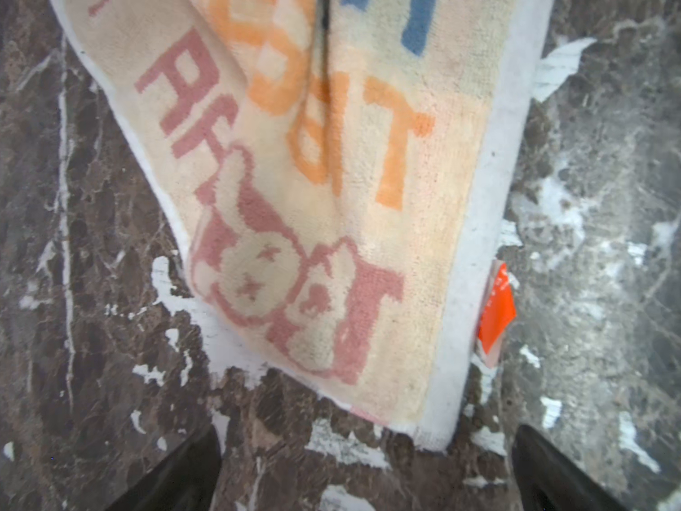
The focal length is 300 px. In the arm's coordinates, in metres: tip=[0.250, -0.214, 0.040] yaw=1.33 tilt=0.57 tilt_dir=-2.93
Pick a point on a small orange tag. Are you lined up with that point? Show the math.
Small orange tag: pixel (496, 308)
Where the gripper would land: (376, 412)
Gap right in the image ~ 0.045 m
Gap up in the image ~ 0.038 m
Image right, in the arm's axes = (cos(yaw), sin(yaw)) = (cos(1.33), sin(1.33)) = (0.238, 0.971)
Image up, in the arm's axes = (-sin(yaw), cos(yaw)) = (-0.971, 0.238)
Move = gap right * image right + gap up * image up = 0.045 * (0.238, 0.971) + 0.038 * (-0.971, 0.238) = (-0.026, 0.053) m
Target = tip + move = (0.250, -0.214) + (-0.026, 0.053) = (0.224, -0.161) m
Length of the move = sqrt((-0.026)**2 + 0.053**2) = 0.059 m
Lined up (within 0.02 m)? 0.059 >= 0.02, so no
